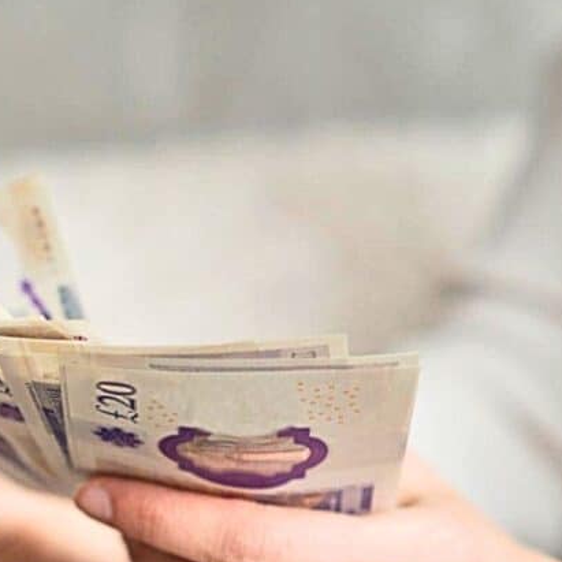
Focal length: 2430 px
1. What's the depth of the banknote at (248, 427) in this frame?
roughly 494 mm
